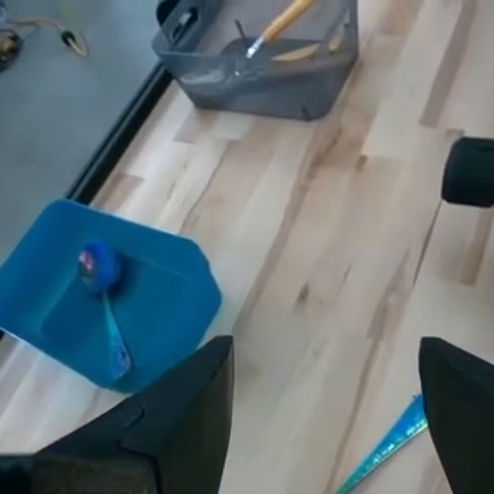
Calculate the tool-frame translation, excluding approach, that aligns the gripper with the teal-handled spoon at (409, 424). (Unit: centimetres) right 7.5cm / down 15.6cm
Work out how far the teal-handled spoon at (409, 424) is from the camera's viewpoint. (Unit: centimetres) 33.0cm
